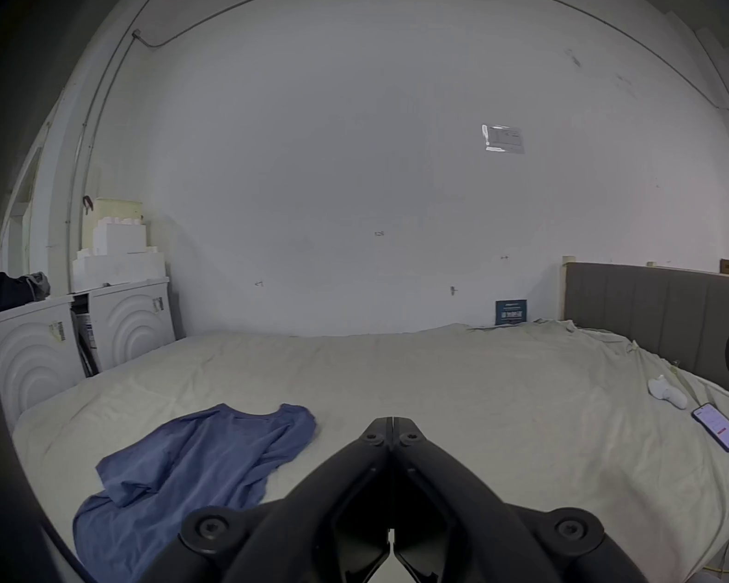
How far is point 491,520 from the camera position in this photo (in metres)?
0.04

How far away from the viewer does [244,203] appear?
1.28 m

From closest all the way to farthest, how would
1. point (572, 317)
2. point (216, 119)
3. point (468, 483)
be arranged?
1. point (468, 483)
2. point (572, 317)
3. point (216, 119)

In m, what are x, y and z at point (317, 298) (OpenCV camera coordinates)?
(-0.231, 0.035, 1.285)

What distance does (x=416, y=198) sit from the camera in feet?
3.87

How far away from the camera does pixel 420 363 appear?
0.78m

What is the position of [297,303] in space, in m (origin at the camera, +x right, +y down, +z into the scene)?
(-0.337, 0.056, 1.301)

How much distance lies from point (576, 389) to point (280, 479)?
66.1 cm

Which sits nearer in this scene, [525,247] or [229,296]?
[525,247]

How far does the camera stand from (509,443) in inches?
14.35

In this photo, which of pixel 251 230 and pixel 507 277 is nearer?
pixel 507 277

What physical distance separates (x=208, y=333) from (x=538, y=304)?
1.79m

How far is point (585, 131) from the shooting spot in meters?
0.98

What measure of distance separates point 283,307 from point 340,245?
1.420 ft

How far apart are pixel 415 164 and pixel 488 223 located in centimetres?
45.4

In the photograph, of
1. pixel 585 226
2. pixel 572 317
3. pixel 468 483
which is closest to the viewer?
pixel 468 483

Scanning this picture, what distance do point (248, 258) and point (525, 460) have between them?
140.5 centimetres

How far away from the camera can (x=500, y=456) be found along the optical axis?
13.40 inches

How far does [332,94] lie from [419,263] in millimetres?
1036

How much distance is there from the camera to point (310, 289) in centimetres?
128.5

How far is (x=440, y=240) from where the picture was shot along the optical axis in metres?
1.19

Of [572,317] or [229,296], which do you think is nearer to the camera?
[572,317]

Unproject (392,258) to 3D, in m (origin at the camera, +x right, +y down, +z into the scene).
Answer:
(0.129, -0.155, 1.223)
